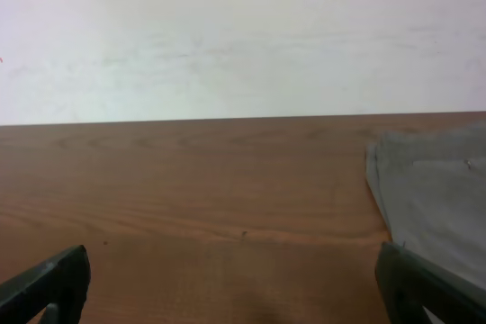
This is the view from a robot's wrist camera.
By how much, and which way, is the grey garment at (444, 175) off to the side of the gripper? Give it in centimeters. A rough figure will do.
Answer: 28 centimeters to the right
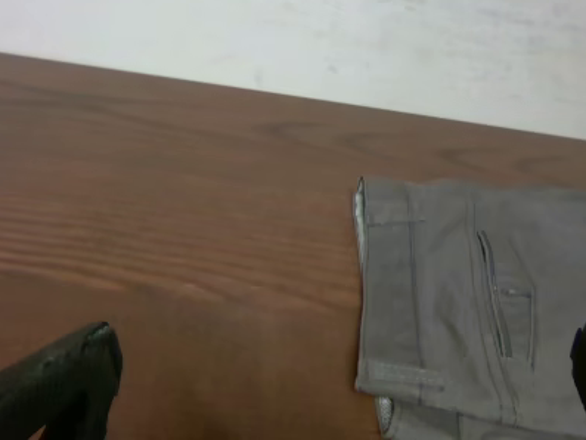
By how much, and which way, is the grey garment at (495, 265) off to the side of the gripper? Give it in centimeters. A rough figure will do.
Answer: 12 centimeters to the right
